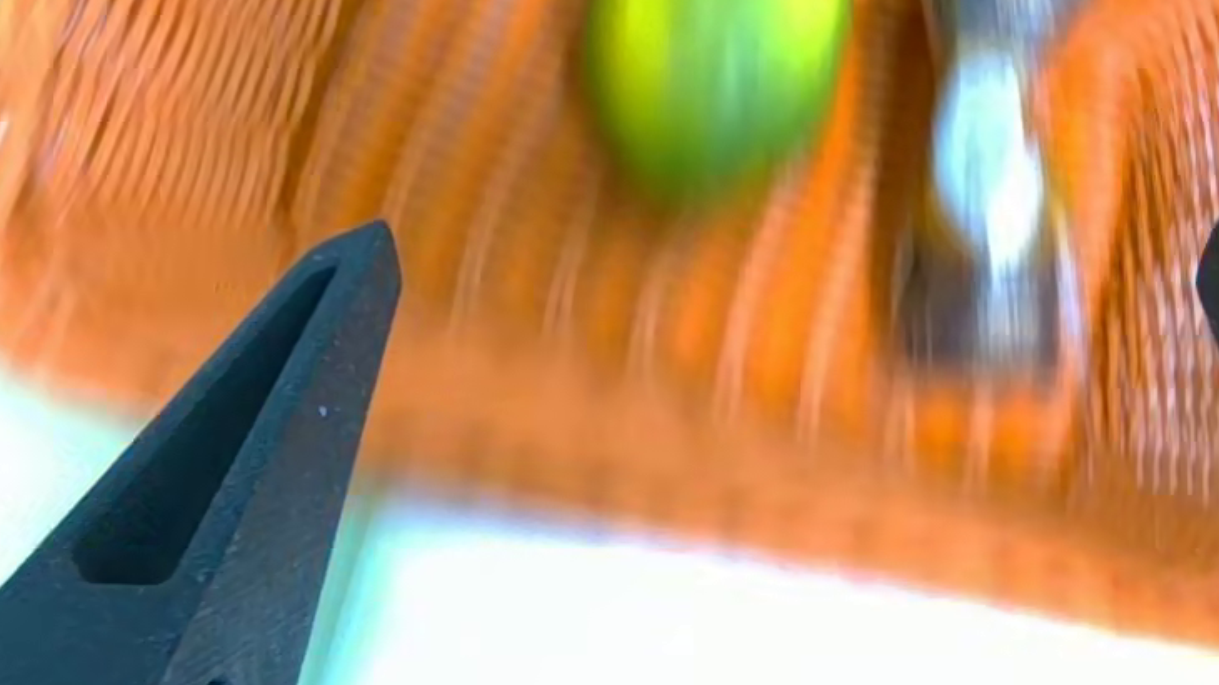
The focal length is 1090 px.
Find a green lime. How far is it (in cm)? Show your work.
Location: (719, 0)
Opposite edges: (591, 5), (839, 63)
Size in pixels = √((839 − 591)² + (63 − 5)²) = 255 px
Actual size ≈ 5.7 cm
Depth = focal length × actual size ÷ size in pixels = 1090 × 5.7 ÷ 255 = 24.4 cm
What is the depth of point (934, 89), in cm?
26.7
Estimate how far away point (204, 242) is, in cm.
23.8
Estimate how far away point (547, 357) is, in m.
0.263
